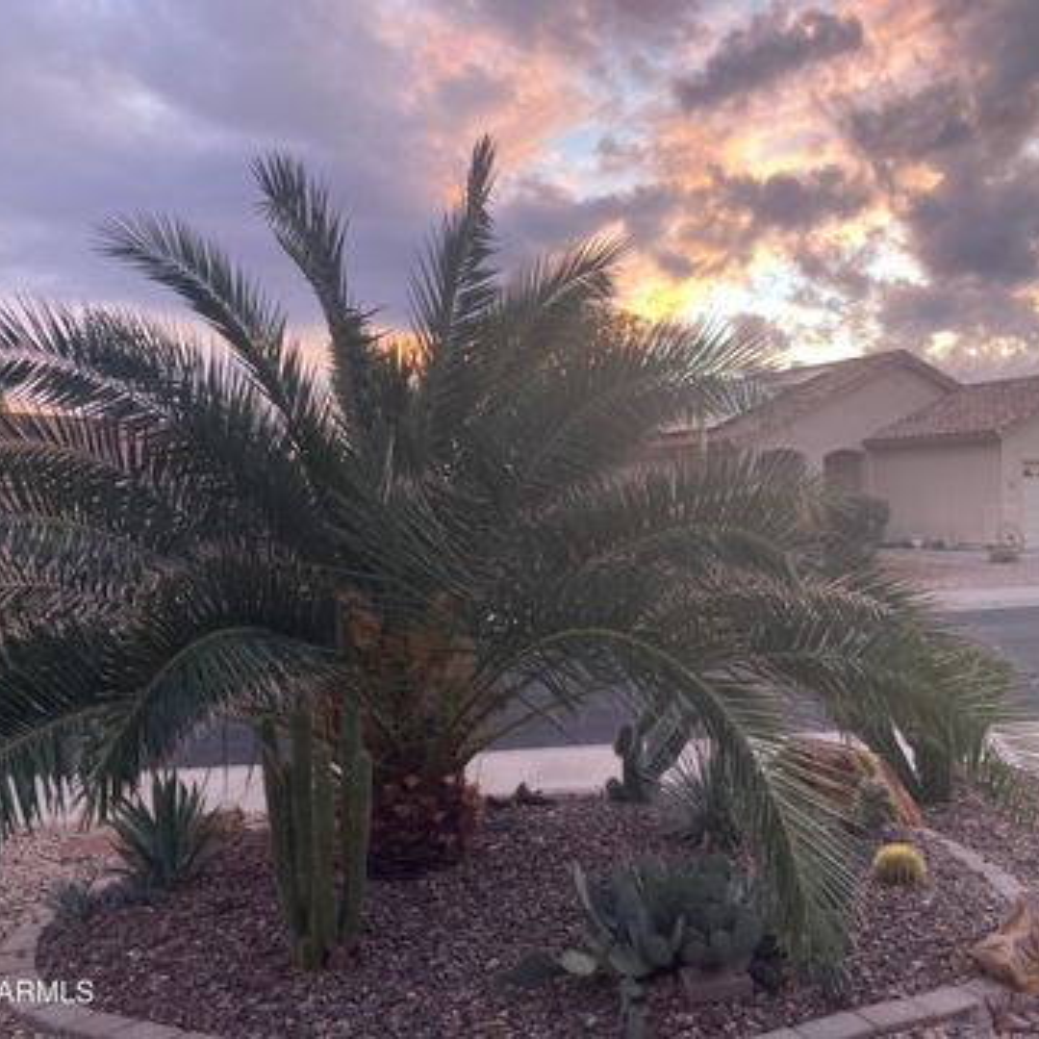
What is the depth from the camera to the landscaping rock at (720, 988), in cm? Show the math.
Opposite edges: (679, 986), (754, 986)
Physical span across the view ≈ 27.1 cm
Span in the image = 754 - 679 = 75 px
Focal length ≈ 1170 px
Depth = focal length × physical span / span in the image = 1170 × 27.1 / 75 = 422.8 cm
